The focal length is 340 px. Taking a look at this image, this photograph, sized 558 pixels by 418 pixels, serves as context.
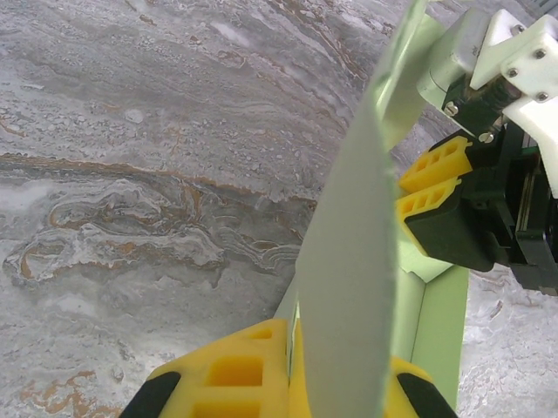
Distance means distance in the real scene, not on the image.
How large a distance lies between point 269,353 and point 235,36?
269 mm

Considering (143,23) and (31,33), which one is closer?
(31,33)

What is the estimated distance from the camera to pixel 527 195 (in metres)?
0.153

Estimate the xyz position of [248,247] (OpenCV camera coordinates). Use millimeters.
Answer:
(-21, 24, 215)

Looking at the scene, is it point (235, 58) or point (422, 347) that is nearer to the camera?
point (422, 347)

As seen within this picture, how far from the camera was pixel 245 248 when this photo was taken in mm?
214

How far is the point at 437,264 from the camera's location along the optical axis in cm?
24.5

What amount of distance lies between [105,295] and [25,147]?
0.090m

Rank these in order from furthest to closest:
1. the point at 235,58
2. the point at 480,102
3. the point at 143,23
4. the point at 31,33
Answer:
the point at 235,58
the point at 143,23
the point at 31,33
the point at 480,102

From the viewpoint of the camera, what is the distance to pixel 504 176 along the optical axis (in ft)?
0.521

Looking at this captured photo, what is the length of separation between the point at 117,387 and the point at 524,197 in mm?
208

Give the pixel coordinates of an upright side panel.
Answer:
(349, 261)

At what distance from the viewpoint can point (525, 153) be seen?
0.161 metres

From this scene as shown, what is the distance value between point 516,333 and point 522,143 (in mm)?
210

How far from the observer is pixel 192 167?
0.713ft

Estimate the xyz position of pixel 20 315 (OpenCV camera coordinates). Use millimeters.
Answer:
(-119, 48, 154)

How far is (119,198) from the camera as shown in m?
0.191

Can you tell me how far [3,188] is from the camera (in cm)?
16.8
